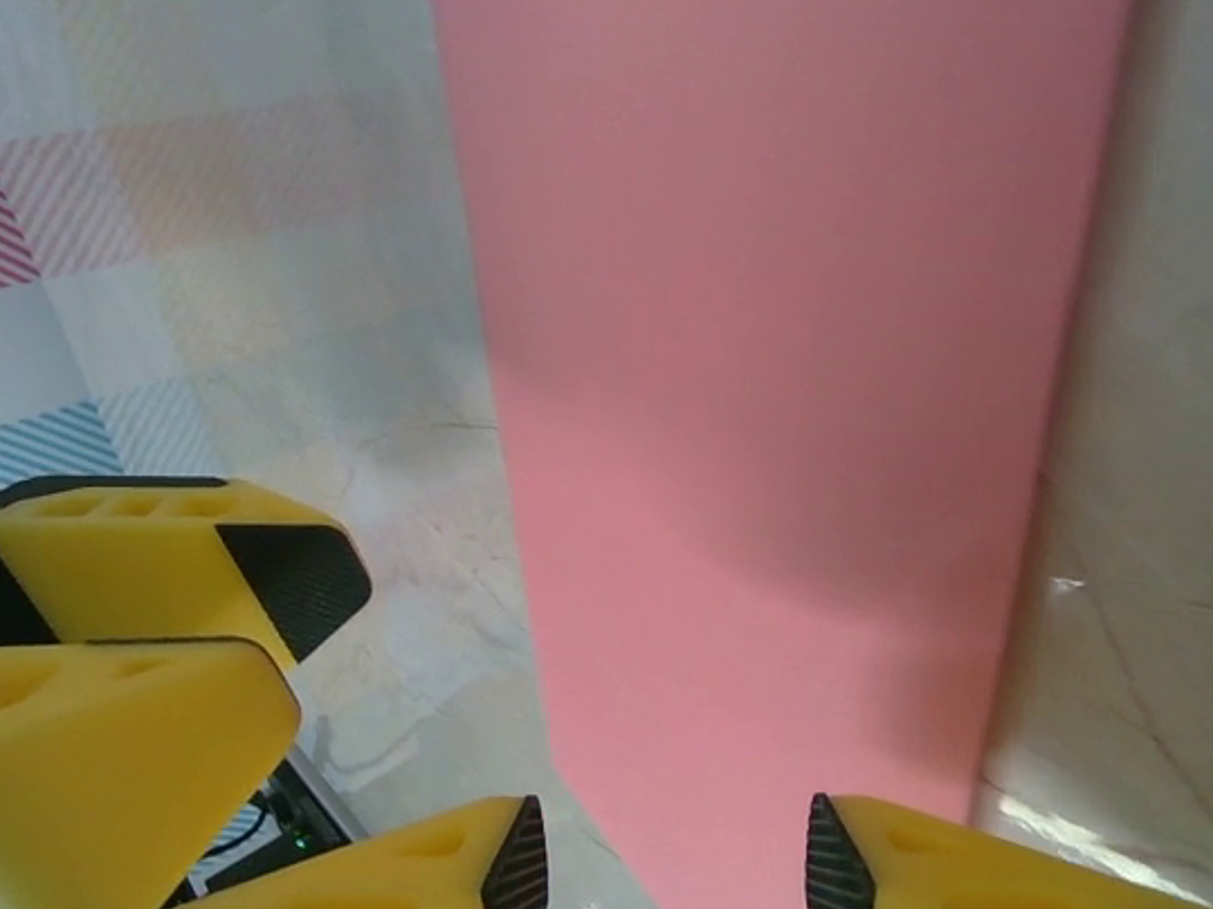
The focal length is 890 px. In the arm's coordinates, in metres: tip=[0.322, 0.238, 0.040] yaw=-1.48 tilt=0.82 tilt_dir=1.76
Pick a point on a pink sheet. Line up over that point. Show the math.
Pink sheet: at (778, 200)
Going straight down, the gripper lands at: (858, 695)
Gap right in the picture: about -0.016 m
Gap up in the picture: about 0.059 m
Picture right, in the arm's axes = (cos(yaw), sin(yaw)) = (cos(-1.48), sin(-1.48)) = (0.091, -0.996)
Picture up, in the arm's axes = (-sin(yaw), cos(yaw)) = (0.996, 0.091)
Move = gap right * picture right + gap up * picture up = -0.016 * (0.091, -0.996) + 0.059 * (0.996, 0.091) = (0.057, 0.021) m
New position = tip + move = (0.322, 0.238) + (0.057, 0.021) = (0.379, 0.259) m
Distance to move = sqrt(0.057^2 + 0.021^2) = 0.061 m
Lined up already (within 0.02 m)? 0.061 >= 0.02, so no
